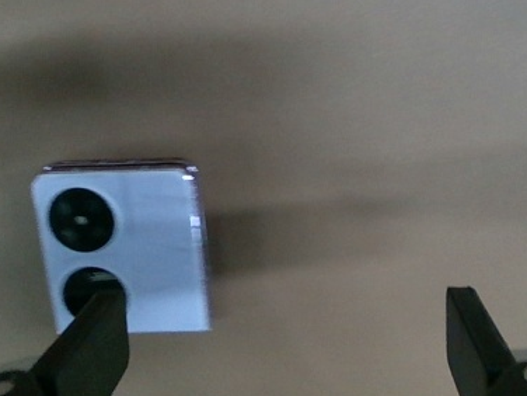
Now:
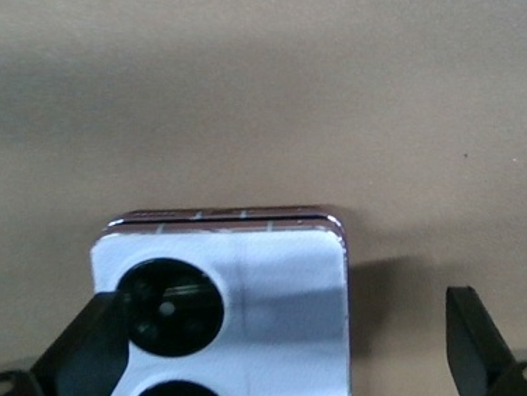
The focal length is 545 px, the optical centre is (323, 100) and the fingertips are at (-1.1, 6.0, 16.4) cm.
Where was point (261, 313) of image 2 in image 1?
[142, 225]
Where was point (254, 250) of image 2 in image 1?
[136, 183]
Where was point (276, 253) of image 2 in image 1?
[150, 185]
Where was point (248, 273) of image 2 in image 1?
[132, 198]
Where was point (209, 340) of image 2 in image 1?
[109, 242]
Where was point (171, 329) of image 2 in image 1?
[84, 233]
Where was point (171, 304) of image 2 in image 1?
[83, 217]
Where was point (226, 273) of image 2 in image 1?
[118, 198]
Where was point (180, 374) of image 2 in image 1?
[90, 263]
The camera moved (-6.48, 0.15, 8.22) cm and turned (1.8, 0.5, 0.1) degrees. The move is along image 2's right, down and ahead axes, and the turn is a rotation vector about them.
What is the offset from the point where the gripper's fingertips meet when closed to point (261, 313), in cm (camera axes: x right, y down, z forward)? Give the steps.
Same point in image 1: (142, 225)
Lens distortion: small
Without the rotation = (142, 225) rotated by (-1.8, -0.5, -0.1) degrees = (136, 244)
Parallax in x = 136 − 261 = -125 px
Pixels from centre = 136 − 323 = -187 px
Depth = (focal length × move right − pixels from centre × move ahead) / parallax = (545 × (-6.48) − (-187) × 8.22) / (-125) = (-3531.6 − (-1537.14)) / (-125) = -1994.46 / (-125) = 16.0 cm
Right of the camera = (x − centre x) × depth / focal length = (261 − 323) × 16.0 / 545 = -1.8 cm
Down from the camera = (y − centre y) × depth / focal length = (313 − 100) × 16.0 / 545 = 6.3 cm
Offset = (right, down, depth) − fingertips = (-1.8, 6.3, 16.0) − (-1.1, 6.0, 16.4) = (-0.7, 0.3, -0.4) cm
If I closed now, would that point be between the fingertips? yes
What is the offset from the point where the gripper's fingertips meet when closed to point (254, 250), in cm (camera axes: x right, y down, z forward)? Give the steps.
Same point in image 1: (136, 183)
Lens distortion: small
Without the rotation = (136, 183) rotated by (-1.8, -0.5, -0.1) degrees = (130, 201)
Parallax in x = 130 − 254 = -124 px
Pixels from centre = 130 − 323 = -193 px
Depth = (focal length × move right − pixels from centre × move ahead) / parallax = (545 × (-6.48) − (-193) × 8.22) / (-124) = (-3531.6 − (-1586.46)) / (-124) = -1945.14 / (-124) = 15.7 cm
Right of the camera = (x − centre x) × depth / focal length = (254 − 323) × 15.7 / 545 = -2.0 cm
Down from the camera = (y − centre y) × depth / focal length = (250 − 100) × 15.7 / 545 = 4.3 cm
Offset = (right, down, depth) − fingertips = (-2.0, 4.3, 15.7) − (-1.1, 6.0, 16.4) = (-0.9, -1.7, -0.7) cm
If I closed now, would that point be between the fingertips? maybe
